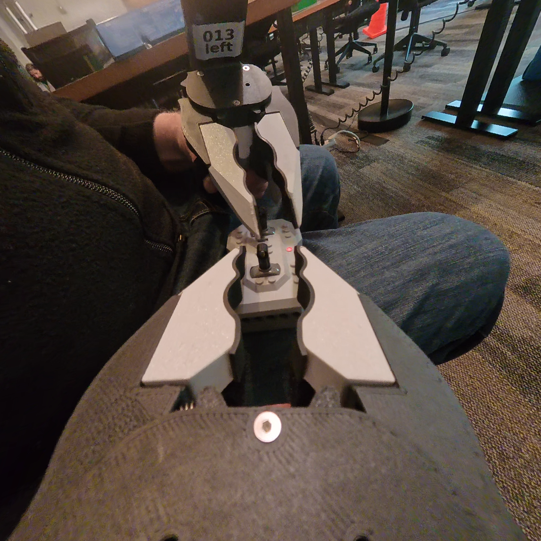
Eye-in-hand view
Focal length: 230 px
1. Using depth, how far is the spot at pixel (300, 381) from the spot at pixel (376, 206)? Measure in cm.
Approximately 125.0 centimetres.
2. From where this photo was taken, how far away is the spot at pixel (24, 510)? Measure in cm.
Approximately 12.9 centimetres.
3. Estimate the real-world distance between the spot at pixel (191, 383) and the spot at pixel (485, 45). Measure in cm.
Approximately 190.8 centimetres.
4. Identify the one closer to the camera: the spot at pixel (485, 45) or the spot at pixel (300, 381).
The spot at pixel (300, 381).
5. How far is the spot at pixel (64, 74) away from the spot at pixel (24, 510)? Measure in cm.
Approximately 217.0 centimetres.
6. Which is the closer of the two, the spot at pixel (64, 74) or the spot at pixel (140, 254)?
The spot at pixel (140, 254).
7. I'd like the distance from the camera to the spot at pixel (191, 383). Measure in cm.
Approximately 6.2 centimetres.
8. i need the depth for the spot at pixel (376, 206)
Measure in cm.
Approximately 119.6 centimetres.
